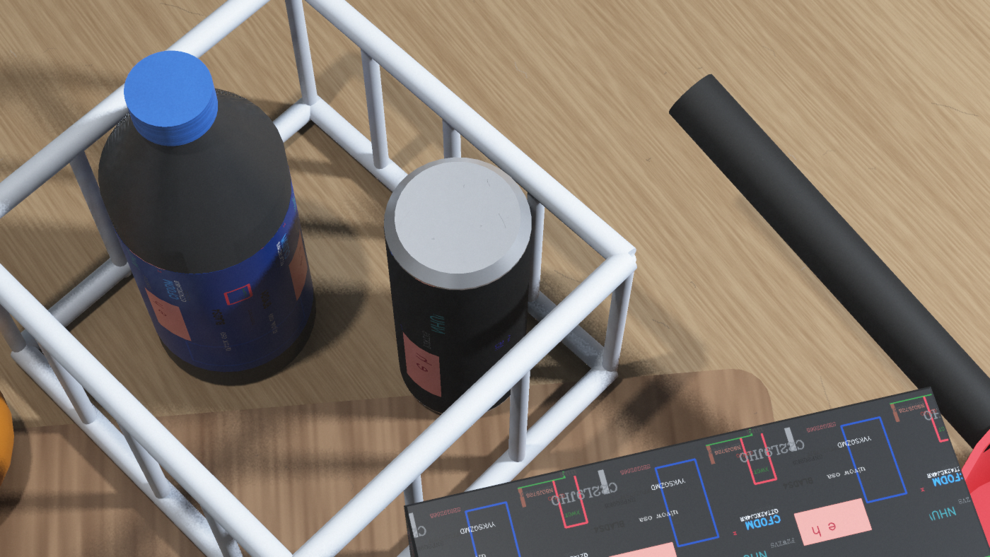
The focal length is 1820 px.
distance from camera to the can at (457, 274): 63.8 centimeters.
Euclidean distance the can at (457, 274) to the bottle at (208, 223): 9.0 centimeters.
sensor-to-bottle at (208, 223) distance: 64.3 centimeters.
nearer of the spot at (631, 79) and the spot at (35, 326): The spot at (35, 326).
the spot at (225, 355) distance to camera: 73.4 centimeters.
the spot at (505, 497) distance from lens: 51.7 centimeters.
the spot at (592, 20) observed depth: 84.3 centimeters.
